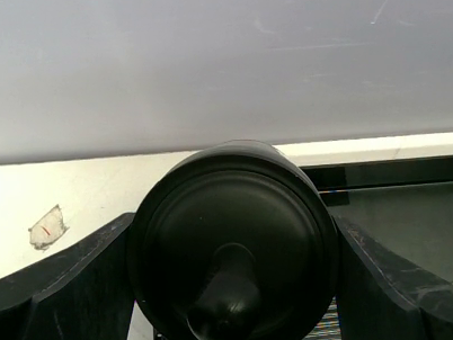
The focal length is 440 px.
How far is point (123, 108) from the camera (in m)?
0.272
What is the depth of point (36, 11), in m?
0.193
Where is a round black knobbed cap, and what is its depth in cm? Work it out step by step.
Position in the image: (233, 240)
Edge pixels: (139, 306), (324, 205)
Size in the image = sqrt((324 - 139)**2 + (306 - 205)**2) = 211 px
Physical size ~ 5.9 cm
Distance = focal length * physical size / size in the image = 440 * 5.9 / 211 = 12.3 cm
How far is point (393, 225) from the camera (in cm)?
30.3
